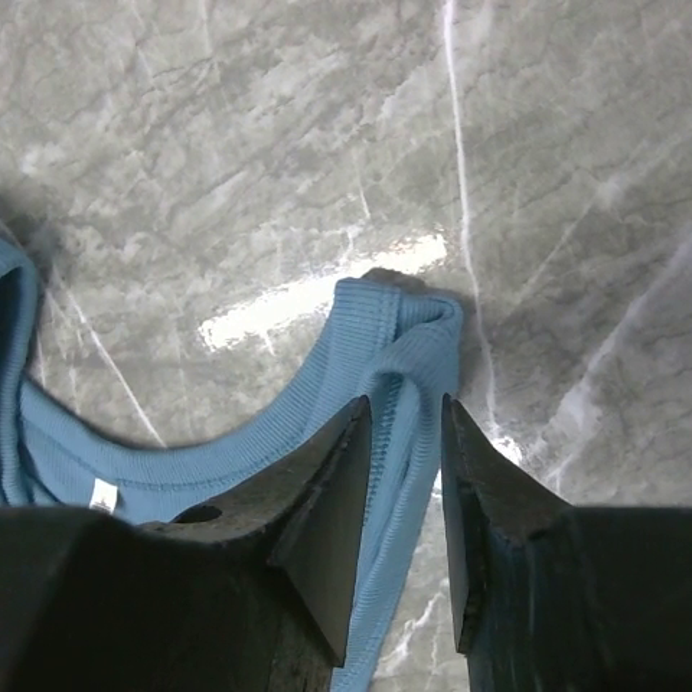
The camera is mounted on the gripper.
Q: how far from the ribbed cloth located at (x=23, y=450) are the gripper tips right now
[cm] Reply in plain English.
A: 18.4 centimeters from the fingertips.
